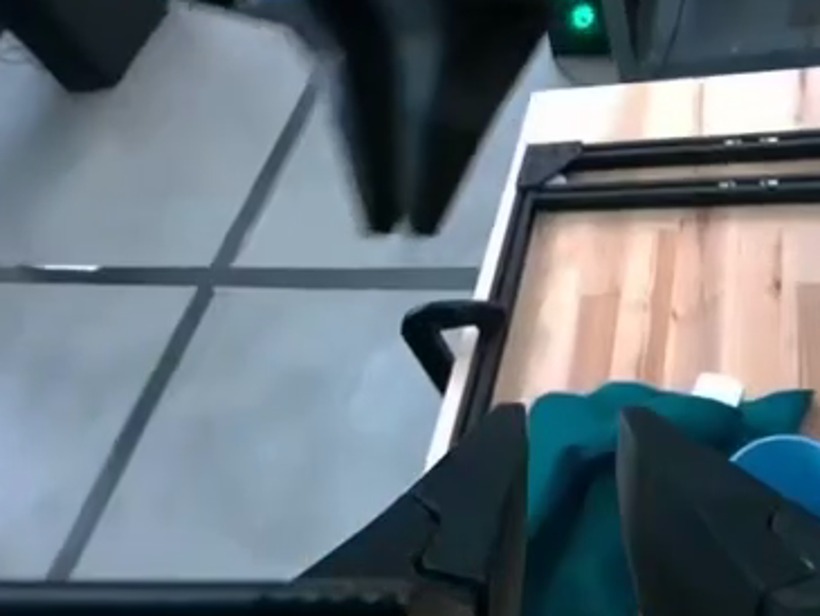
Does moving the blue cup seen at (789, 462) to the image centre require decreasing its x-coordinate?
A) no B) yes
B
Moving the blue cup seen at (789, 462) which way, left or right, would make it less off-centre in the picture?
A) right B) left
B
